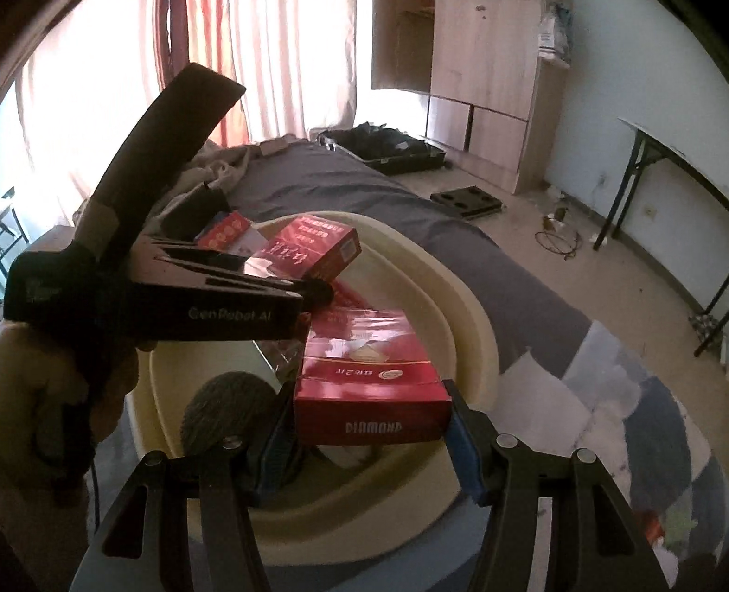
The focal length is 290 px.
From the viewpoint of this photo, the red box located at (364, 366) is 10 cm away.
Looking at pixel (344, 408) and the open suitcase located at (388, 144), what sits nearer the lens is pixel (344, 408).
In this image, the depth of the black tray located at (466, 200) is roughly 145 cm.
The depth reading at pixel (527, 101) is 119 cm.
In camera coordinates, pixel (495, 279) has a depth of 25 cm.
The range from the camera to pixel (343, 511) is 11 cm.
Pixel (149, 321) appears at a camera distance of 8 cm.
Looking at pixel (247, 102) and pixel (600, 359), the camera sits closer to pixel (600, 359).
